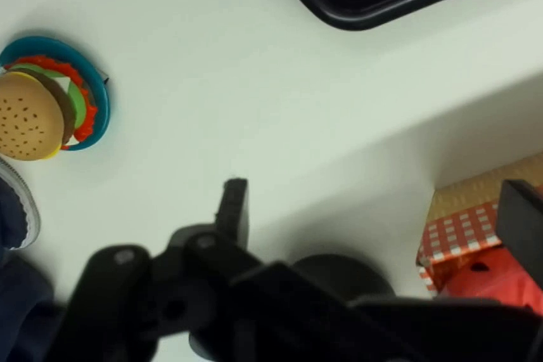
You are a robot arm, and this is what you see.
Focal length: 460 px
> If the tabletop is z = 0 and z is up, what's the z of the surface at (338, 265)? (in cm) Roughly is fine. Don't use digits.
Two centimetres.
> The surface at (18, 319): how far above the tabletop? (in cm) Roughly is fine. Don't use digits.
Five centimetres.
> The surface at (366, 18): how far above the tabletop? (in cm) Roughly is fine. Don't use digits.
Three centimetres.
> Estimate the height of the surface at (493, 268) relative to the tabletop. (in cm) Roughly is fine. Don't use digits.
Ten centimetres.
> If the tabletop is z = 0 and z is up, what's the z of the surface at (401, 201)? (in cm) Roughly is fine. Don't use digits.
Zero centimetres.
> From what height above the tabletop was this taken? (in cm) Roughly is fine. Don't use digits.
Thirty-three centimetres.
